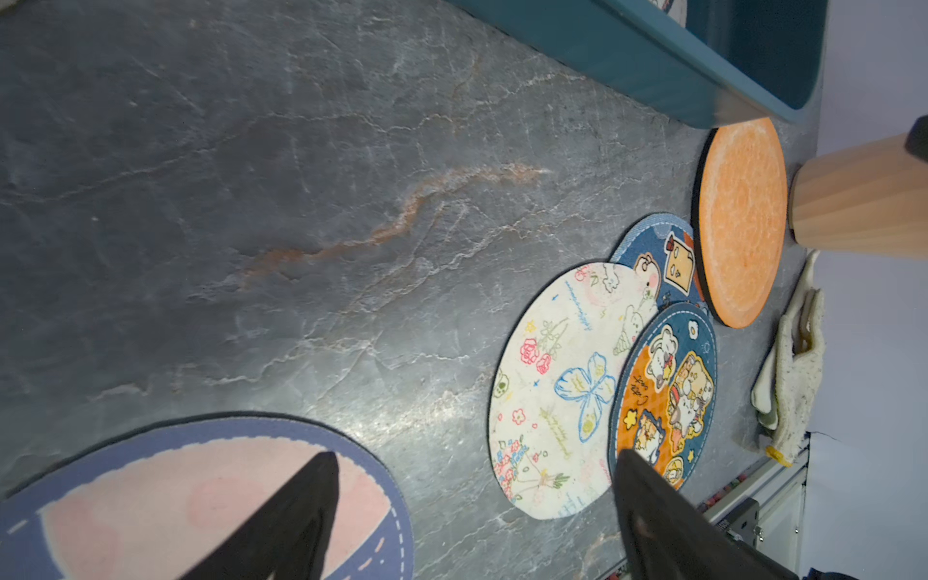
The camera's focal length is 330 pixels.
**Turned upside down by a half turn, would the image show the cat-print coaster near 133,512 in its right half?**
Yes

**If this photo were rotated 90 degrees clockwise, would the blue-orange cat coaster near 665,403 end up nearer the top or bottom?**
Bottom

